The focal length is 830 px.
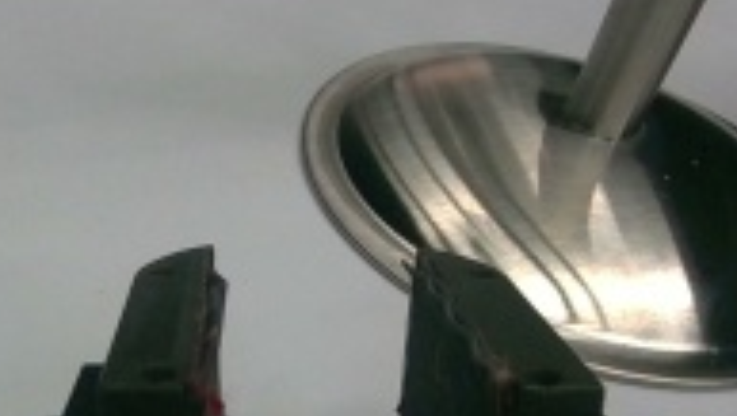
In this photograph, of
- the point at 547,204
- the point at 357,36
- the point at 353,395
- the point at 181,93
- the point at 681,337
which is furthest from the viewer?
the point at 357,36

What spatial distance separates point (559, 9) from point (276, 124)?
0.497ft

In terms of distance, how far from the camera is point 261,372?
162 mm

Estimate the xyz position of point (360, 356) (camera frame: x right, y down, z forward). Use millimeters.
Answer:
(-2, 31, 171)

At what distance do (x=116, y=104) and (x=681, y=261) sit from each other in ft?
0.49

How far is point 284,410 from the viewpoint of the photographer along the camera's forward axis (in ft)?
0.51

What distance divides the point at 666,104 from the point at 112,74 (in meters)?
0.17

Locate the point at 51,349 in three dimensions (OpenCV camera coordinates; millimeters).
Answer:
(-62, 27, 154)

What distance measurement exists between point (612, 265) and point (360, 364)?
2.76 inches

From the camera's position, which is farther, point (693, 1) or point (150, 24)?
point (150, 24)

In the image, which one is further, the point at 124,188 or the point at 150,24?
the point at 150,24

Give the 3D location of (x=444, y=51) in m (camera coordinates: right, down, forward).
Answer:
(0.023, -0.049, 0.276)

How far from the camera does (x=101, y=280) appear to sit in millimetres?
172

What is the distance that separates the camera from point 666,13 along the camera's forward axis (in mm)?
207

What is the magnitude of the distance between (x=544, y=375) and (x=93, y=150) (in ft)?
0.52

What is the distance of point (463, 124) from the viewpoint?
239 millimetres

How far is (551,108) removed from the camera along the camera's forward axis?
250 mm

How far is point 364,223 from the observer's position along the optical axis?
7.92 inches

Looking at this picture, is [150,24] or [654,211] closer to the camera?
[654,211]

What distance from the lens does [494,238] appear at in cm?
20.4

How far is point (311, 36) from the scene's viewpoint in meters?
0.28

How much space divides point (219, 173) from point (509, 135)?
0.08 metres

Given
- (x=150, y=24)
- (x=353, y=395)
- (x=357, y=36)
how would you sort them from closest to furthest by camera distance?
1. (x=353, y=395)
2. (x=150, y=24)
3. (x=357, y=36)
